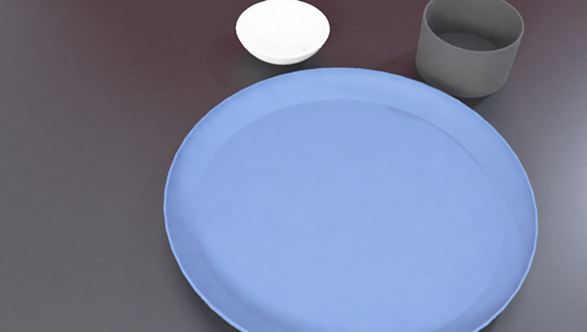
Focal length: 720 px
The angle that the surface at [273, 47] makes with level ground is 0 deg.
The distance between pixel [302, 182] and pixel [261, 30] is 0.17 metres.
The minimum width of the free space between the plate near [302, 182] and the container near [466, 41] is 0.02 metres.
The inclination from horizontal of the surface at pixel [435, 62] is 89 deg.
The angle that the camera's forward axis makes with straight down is 41 deg.
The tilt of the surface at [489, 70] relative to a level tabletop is 89 deg.
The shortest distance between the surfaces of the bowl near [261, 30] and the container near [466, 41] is 0.08 metres.
